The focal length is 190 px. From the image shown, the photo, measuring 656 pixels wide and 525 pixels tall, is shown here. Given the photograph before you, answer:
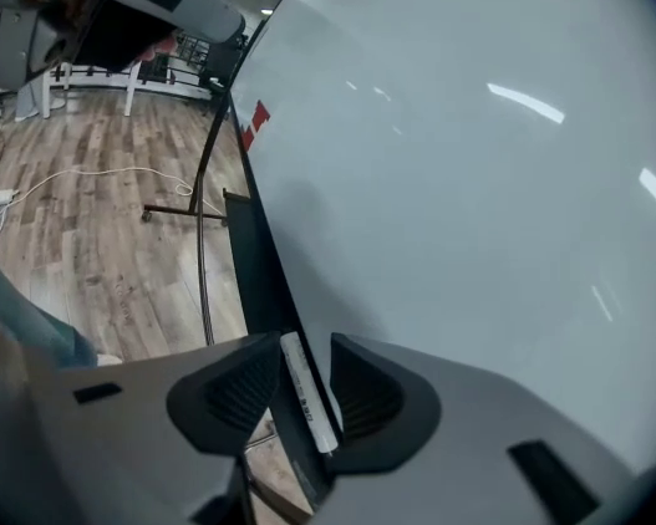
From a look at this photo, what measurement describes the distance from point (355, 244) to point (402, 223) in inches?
1.49

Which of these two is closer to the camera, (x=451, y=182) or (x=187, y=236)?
(x=451, y=182)

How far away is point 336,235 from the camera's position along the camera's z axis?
150 mm

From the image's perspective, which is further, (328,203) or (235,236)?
(235,236)

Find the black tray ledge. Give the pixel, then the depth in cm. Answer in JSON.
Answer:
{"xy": [258, 285], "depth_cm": 18.3}

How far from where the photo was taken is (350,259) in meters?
0.14

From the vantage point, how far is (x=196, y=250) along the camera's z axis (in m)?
0.97

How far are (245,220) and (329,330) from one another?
0.539 feet

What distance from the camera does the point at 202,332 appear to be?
768 millimetres

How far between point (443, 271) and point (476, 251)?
0.02 m

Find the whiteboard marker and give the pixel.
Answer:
[314,402]

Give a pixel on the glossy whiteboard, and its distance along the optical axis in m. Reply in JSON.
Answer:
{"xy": [463, 173], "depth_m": 0.086}

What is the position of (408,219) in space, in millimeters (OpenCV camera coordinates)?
(50, -25, 110)

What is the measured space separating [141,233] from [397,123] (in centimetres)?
132.9

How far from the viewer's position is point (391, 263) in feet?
0.39

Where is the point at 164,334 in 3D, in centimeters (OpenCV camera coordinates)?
(-72.1, 34.9, 65.3)

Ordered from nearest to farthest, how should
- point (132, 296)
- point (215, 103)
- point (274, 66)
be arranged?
1. point (274, 66)
2. point (132, 296)
3. point (215, 103)

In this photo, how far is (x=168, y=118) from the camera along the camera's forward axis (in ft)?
5.00

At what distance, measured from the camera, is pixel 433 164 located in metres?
0.10

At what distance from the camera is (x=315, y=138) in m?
0.17
